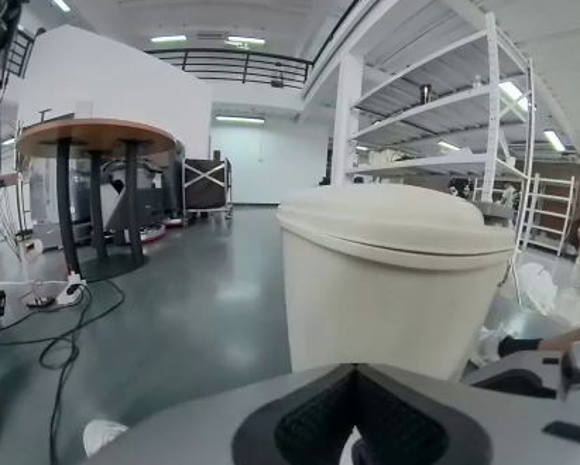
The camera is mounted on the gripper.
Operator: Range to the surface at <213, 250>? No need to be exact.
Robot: 1.6 m
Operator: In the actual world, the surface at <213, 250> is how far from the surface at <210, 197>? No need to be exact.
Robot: 1.2 m
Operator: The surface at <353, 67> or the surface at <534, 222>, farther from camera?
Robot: the surface at <534, 222>
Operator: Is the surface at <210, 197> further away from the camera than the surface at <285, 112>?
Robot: no
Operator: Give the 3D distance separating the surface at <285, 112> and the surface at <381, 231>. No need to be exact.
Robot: 5.7 m
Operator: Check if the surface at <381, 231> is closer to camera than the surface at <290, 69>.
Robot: yes
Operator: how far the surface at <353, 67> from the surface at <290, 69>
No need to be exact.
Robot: 2.9 m
